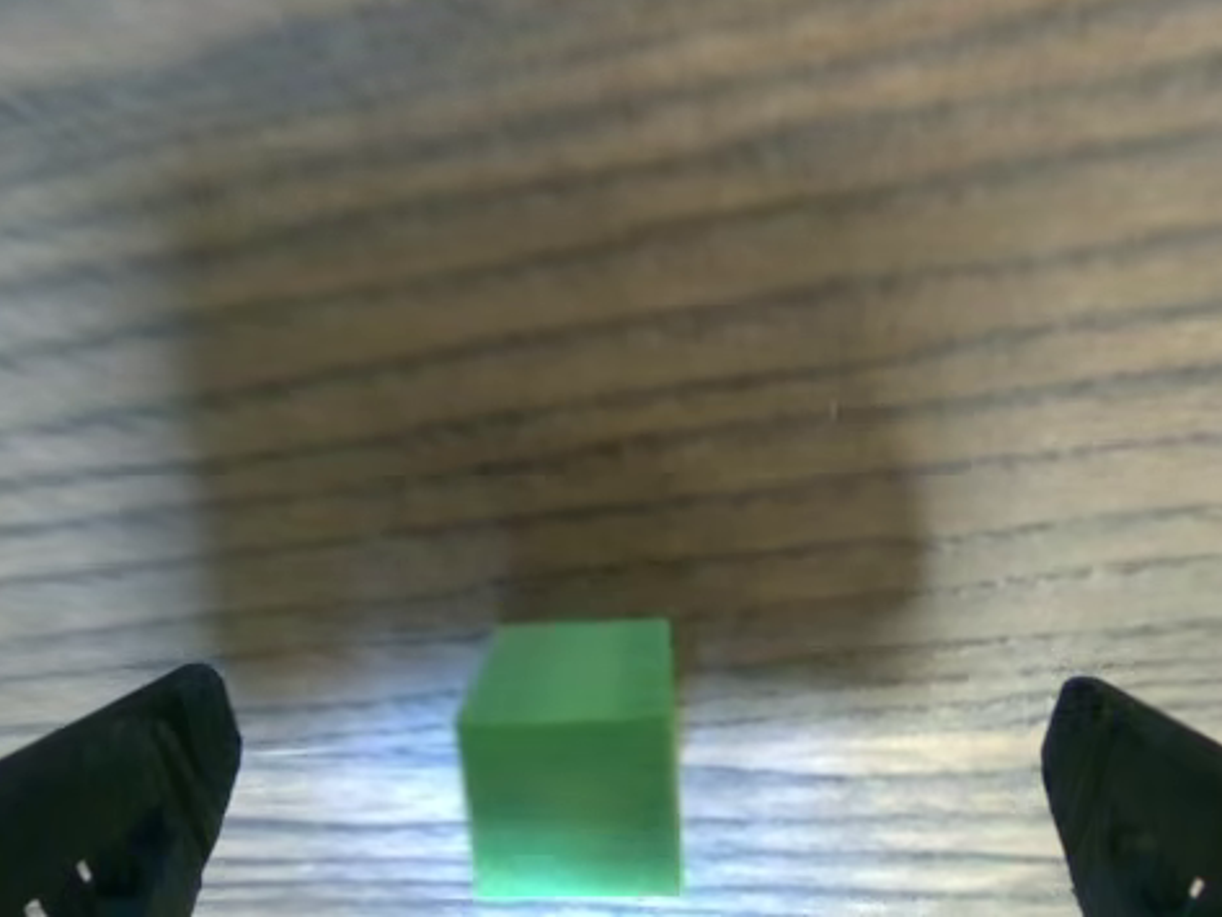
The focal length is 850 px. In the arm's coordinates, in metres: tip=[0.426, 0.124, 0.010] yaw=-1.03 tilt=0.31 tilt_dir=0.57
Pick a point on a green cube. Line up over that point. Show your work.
Green cube: at (567, 727)
Going straight down, the gripper lands at: (637, 720)
Gap right in the picture ≈ -0.008 m
Gap up in the picture ≈ -0.001 m
Picture right, in the arm's axes = (cos(yaw), sin(yaw)) = (cos(-1.03), sin(-1.03)) = (0.515, -0.857)
Picture up, in the arm's axes = (-sin(yaw), cos(yaw)) = (0.857, 0.515)
Move = gap right × picture right + gap up × picture up = -0.008 × (0.515, -0.857) + (-0.001) × (0.857, 0.515) = (-0.005, 0.006) m
Target = tip + move = (0.426, 0.124) + (-0.005, 0.006) = (0.421, 0.130) m
Length of the move = √((-0.005)² + 0.006²) = 0.008 m
Already lined up (within 0.02 m)? 0.008 < 0.02, so yes
